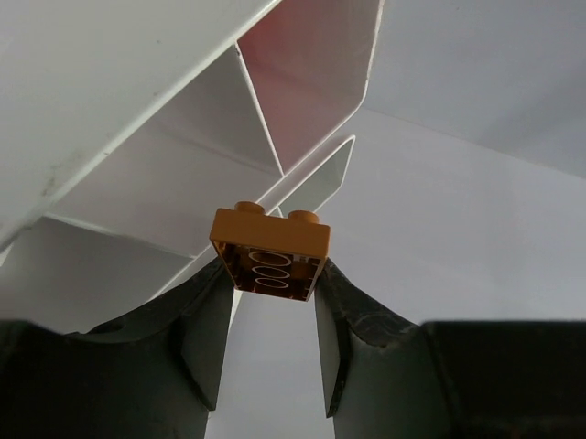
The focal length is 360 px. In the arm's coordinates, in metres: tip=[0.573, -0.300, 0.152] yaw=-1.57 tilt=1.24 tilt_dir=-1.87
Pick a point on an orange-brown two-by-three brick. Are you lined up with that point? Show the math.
Orange-brown two-by-three brick: at (279, 270)
Going straight down, the gripper lands at: (102, 203)
Error right in the picture ≈ -0.009 m (measured parallel to the ground, though from here the point appears right of the landing spot)
Error up in the picture ≈ 0.028 m (measured parallel to the ground, though from here the point appears below the landing spot)
Picture right, in the arm's axes = (cos(yaw), sin(yaw)) = (cos(-1.57), sin(-1.57)) = (0.001, -1.000)
Picture up, in the arm's axes = (-sin(yaw), cos(yaw)) = (1.000, 0.001)
Move = error right × picture right + error up × picture up = -0.009 × (0.001, -1.000) + 0.028 × (1.000, 0.001) = (0.028, 0.009) m
Target = tip + move = (0.573, -0.300) + (0.028, 0.009) = (0.601, -0.291) m
Distance to move = √(0.028² + 0.009²) = 0.029 m
Lined up (within 0.02 m)? 0.029 ≥ 0.02, so no
